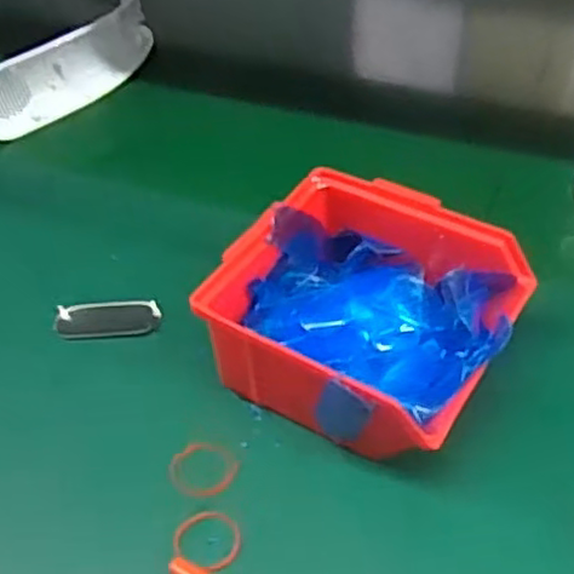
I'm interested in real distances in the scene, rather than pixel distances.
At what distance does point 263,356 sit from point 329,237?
104 millimetres

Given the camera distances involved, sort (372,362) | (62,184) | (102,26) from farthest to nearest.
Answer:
(102,26) > (62,184) > (372,362)

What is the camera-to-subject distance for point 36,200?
1.814 feet

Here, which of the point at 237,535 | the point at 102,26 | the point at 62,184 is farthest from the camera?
the point at 102,26

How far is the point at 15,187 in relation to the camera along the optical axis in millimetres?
563

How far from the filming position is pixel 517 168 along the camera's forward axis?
1.837 ft

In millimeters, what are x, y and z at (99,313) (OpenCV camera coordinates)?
(-108, 15, 456)

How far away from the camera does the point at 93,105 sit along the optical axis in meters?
0.627

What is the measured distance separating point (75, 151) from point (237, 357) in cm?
27.8

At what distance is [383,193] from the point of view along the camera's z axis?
1.363 ft

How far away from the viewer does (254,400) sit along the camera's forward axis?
0.399m

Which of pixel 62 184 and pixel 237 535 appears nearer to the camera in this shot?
pixel 237 535

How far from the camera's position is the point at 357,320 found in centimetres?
40.4

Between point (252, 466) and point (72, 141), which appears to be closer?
point (252, 466)

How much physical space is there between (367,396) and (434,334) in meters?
0.082

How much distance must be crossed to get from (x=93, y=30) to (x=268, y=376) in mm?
378

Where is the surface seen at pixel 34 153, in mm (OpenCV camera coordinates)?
(-186, -98, 591)

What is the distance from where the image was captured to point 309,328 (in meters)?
0.402

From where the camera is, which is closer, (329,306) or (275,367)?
(275,367)

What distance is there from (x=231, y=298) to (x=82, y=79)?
0.313m

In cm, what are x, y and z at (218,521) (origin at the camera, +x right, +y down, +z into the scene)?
(-3.2, 10.8, 35.7)

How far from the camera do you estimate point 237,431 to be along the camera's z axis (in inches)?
15.37
